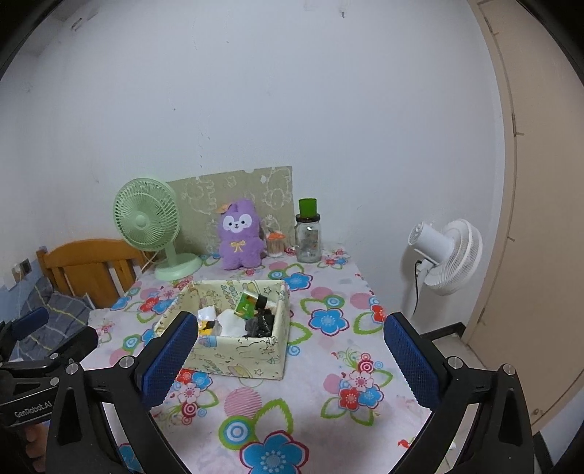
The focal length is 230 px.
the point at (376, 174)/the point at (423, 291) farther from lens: point at (423, 291)
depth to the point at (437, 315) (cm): 100.0
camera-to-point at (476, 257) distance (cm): 52.2
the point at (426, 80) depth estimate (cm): 55.3
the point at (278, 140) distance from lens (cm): 65.0
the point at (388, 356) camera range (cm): 32.3
